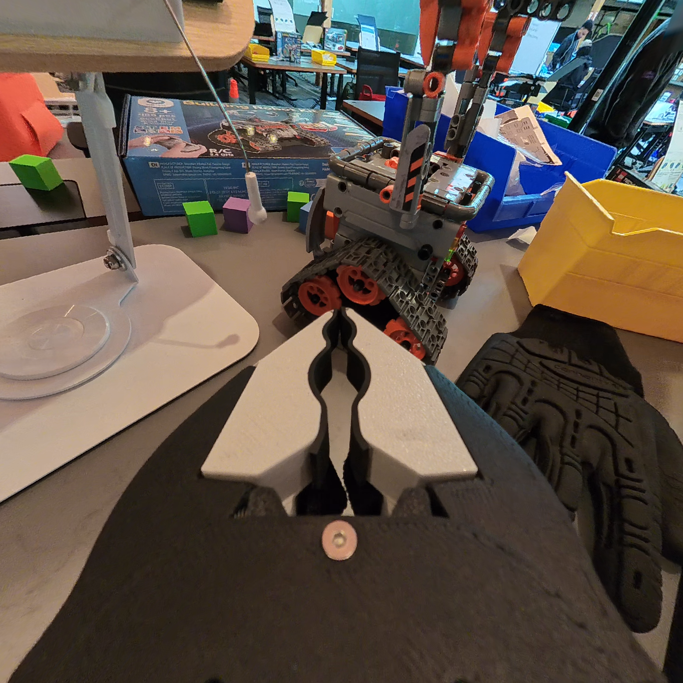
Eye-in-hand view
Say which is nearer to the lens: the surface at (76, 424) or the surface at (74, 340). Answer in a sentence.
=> It looks like the surface at (76, 424) is nearer.
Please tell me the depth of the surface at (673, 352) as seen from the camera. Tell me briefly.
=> Roughly 11.3 inches.
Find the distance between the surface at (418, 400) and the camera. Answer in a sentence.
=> It's 3.2 inches away.
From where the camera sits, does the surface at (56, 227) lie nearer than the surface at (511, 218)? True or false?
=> true
